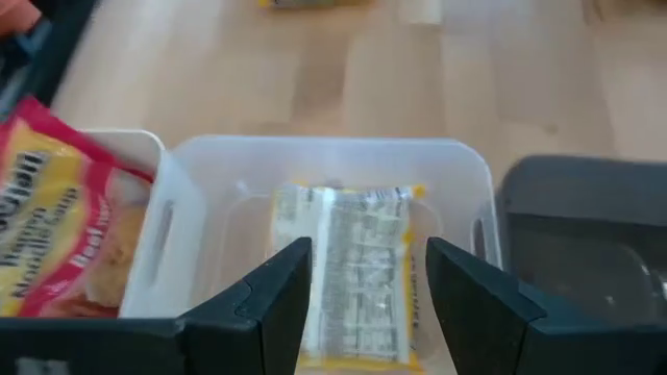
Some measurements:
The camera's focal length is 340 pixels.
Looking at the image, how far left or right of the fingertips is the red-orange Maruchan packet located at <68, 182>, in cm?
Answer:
Left: 17.6 cm.
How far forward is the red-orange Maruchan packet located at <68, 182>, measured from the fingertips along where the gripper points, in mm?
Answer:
98 mm.
